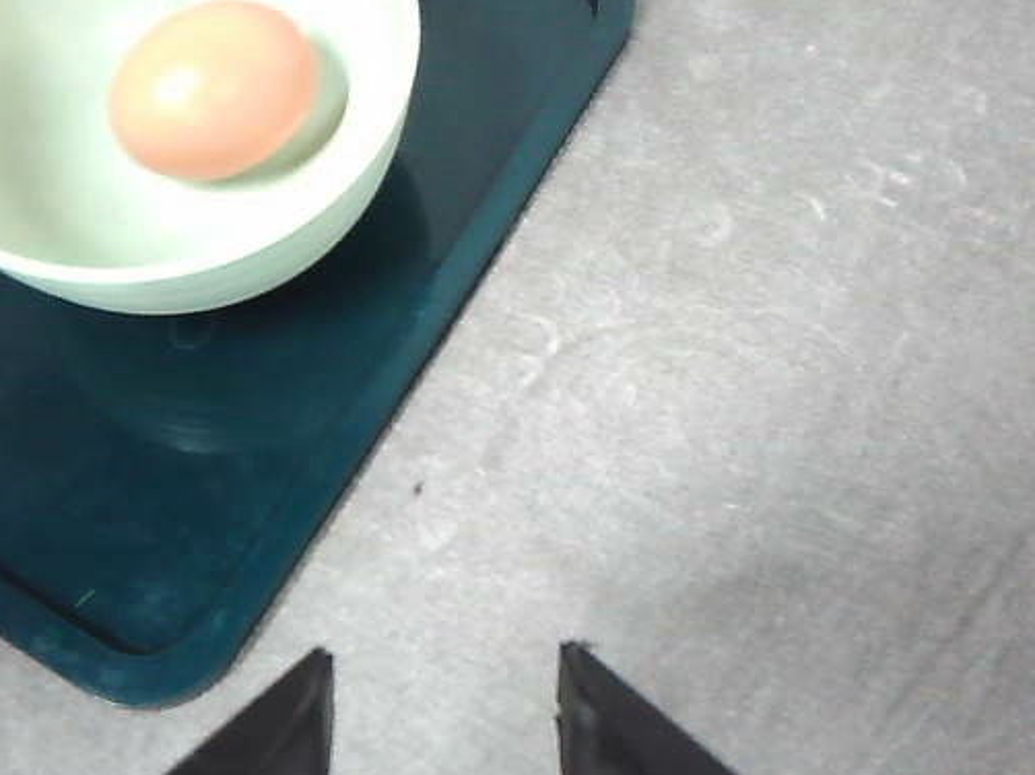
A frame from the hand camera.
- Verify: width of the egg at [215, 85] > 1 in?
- yes
